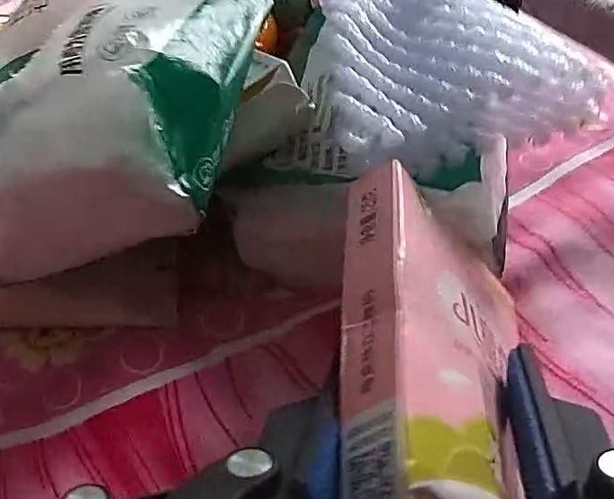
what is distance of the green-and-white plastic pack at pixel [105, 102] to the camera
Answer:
13.1 cm
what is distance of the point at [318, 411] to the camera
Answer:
9.3 cm
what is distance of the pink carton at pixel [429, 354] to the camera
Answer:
9.6 cm
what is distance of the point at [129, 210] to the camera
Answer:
14.4 cm
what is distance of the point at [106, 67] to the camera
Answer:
13.2 cm
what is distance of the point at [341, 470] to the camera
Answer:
8.4 cm
